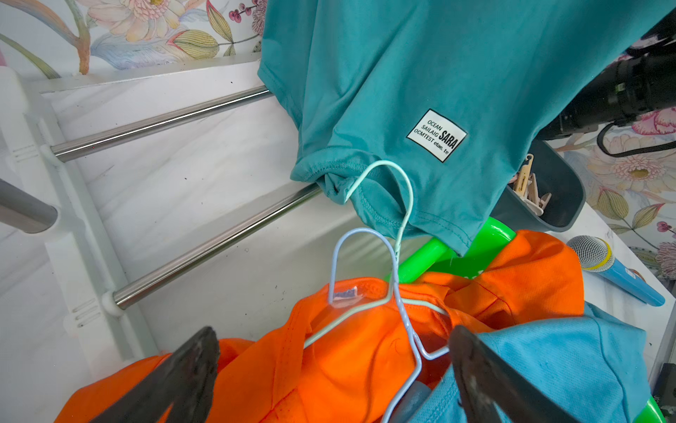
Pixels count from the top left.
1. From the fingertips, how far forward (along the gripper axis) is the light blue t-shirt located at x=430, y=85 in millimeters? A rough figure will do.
176 millimetres ahead.
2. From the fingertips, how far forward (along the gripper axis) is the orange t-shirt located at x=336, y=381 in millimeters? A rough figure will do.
23 millimetres ahead.
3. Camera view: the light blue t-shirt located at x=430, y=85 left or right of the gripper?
Right for the light blue t-shirt located at x=430, y=85.
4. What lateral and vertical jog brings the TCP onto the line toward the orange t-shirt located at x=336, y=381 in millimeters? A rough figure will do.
Slide 1 millimetre to the right and 70 millimetres down.
